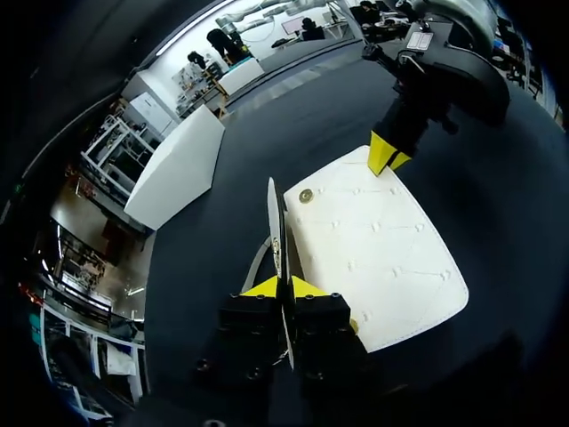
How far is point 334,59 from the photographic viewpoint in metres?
0.64

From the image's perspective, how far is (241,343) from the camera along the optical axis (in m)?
0.06

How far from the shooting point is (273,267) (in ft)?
0.83

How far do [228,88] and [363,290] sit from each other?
4.958 ft

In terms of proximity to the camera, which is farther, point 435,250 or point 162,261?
point 162,261

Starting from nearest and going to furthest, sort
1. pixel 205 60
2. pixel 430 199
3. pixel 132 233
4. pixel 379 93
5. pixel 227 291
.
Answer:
pixel 430 199 → pixel 227 291 → pixel 379 93 → pixel 132 233 → pixel 205 60

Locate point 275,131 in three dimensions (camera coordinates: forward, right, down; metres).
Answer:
(0.464, -0.024, -0.212)

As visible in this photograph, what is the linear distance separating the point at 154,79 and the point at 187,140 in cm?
543.6

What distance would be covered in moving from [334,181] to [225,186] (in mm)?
306

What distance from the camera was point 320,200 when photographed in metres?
0.20

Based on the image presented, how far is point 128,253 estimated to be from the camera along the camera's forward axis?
316.1cm

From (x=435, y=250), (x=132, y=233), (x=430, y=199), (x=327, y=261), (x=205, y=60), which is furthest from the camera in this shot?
(x=205, y=60)

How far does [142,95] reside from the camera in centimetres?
294.3

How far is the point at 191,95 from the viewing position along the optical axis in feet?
13.09

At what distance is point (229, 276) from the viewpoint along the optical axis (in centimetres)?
28.3

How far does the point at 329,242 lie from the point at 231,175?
345mm

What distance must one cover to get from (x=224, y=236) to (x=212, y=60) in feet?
16.79

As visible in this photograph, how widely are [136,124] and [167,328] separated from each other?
15.020 ft

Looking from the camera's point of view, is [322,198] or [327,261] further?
[322,198]

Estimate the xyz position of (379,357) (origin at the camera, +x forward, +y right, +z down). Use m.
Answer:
(0.130, 0.096, 0.148)

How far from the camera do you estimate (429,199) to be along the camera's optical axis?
18.6 cm

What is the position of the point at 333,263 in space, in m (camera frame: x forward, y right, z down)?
(0.159, 0.044, 0.046)

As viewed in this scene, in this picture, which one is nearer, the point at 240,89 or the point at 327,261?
the point at 327,261
